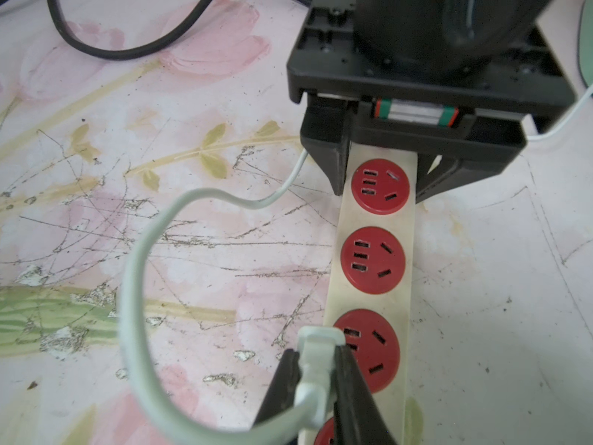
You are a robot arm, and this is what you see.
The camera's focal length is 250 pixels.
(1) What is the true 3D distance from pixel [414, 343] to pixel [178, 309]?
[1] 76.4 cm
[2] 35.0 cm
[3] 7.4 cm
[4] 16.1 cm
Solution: [4] 16.1 cm
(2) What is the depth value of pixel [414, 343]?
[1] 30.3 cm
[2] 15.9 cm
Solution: [2] 15.9 cm
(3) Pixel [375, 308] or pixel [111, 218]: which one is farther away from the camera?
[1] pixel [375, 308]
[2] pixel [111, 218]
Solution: [2] pixel [111, 218]
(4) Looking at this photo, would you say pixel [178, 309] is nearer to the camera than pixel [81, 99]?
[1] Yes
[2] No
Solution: [1] Yes
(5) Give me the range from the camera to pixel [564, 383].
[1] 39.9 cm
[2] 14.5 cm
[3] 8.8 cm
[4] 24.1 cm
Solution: [2] 14.5 cm
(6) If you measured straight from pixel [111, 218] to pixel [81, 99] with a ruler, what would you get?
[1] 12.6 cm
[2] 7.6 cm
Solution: [1] 12.6 cm
